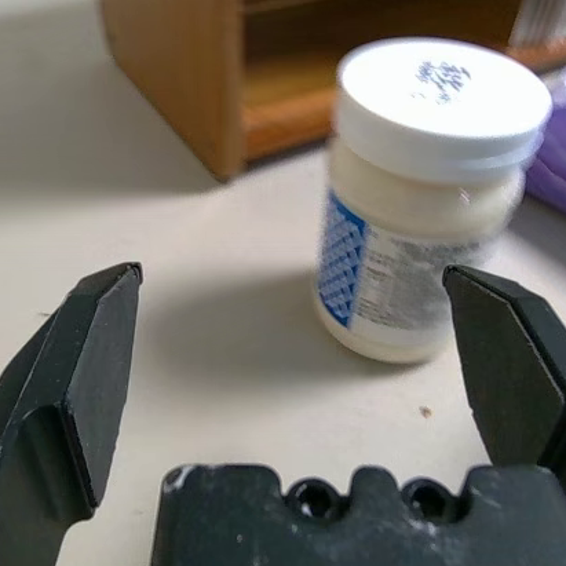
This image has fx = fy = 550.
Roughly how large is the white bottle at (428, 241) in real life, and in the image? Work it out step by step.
Real size ≈ 9.6 cm
Opposite edges: (415, 361), (450, 41)
Size in the image = sqrt((450 - 415)^2 + (361 - 41)^2) = 322 px
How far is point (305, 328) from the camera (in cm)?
18.0
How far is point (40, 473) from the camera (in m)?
0.068
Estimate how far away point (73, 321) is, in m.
0.081
